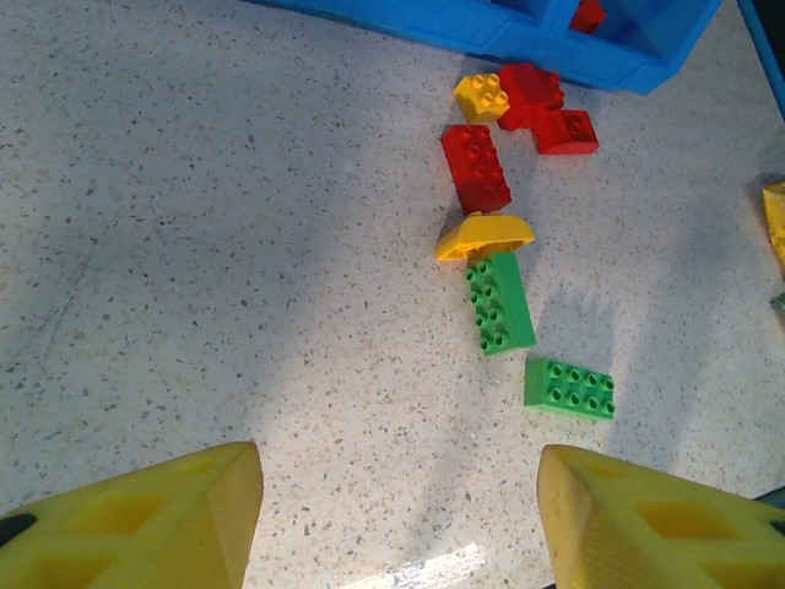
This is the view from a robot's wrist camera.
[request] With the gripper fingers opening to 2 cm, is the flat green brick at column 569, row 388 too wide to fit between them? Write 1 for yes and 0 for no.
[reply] 1
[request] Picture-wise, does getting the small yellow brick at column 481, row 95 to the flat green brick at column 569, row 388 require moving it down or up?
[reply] Down.
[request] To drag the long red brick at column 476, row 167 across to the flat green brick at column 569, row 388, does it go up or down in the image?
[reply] Down.
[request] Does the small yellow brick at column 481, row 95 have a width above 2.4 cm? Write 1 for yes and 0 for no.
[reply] 1
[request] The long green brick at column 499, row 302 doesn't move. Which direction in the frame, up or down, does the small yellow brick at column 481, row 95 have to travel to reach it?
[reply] Down.
